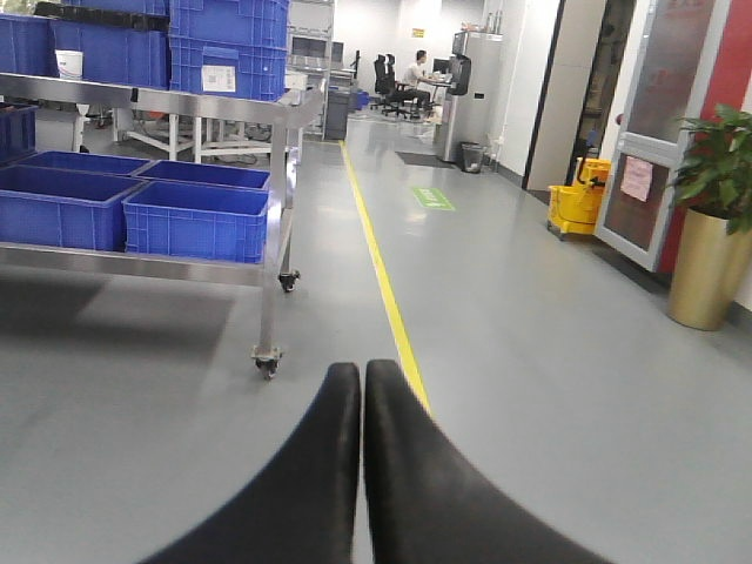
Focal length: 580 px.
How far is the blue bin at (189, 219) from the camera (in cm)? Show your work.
Real span ≈ 39.1 cm
Opposite edges: (126, 214), (264, 227)
Span in the image = √((264 - 126)² + (227 - 214)²) = 139 px
Depth = focal length × real span / span in the image = 580 × 39.1 / 139 = 163.2 cm
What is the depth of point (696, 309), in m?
2.67
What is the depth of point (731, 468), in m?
1.72
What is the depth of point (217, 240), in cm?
171.3
